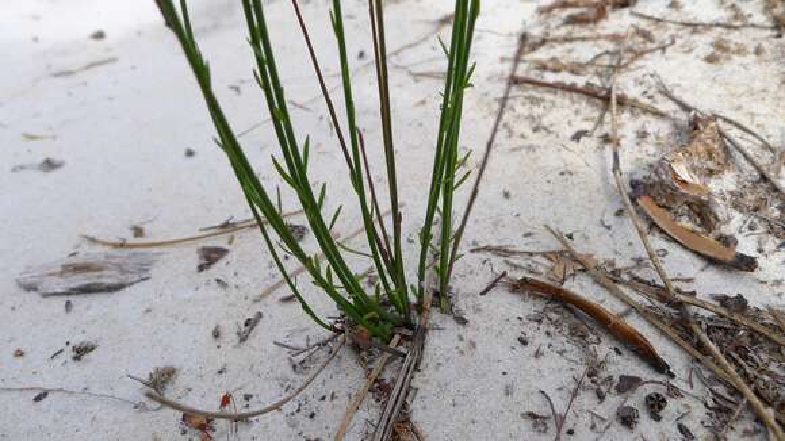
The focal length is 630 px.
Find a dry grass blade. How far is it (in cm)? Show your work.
Location: (190, 237)
Opposite edges: (84, 237), (301, 210)
Size in the image = sqrt((301 - 84)^2 + (237 - 210)^2) = 219 px
Actual size: about 14.3 cm
Depth = focal length * actual size / size in the image = 630 * 14.3 / 219 = 41.1 cm
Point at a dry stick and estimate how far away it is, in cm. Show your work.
Location: (487, 149)
Opposite edges: (447, 271), (525, 33)
Size in the image = sqrt((525 - 447)^2 + (271 - 33)^2) = 250 px
Actual size: about 9.8 cm
Depth = focal length * actual size / size in the image = 630 * 9.8 / 250 = 24.7 cm
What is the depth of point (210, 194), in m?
0.449
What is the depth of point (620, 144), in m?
0.427
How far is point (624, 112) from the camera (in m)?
0.450
